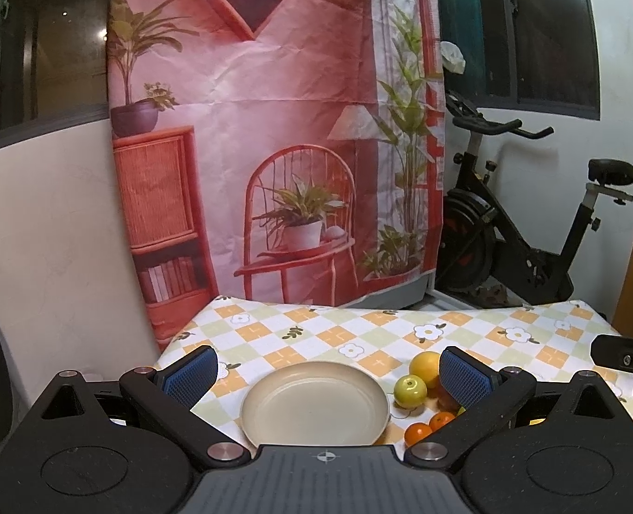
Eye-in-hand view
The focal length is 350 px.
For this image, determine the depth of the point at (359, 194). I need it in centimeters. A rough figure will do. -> Around 120 centimeters
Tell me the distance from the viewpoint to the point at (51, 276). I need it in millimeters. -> Around 933 millimeters
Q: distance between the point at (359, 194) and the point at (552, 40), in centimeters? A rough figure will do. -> Around 131 centimeters
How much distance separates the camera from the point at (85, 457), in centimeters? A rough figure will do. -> Around 5 centimeters
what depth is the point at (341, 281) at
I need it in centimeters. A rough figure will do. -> Around 125 centimeters
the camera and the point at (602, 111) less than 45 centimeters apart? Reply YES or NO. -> NO
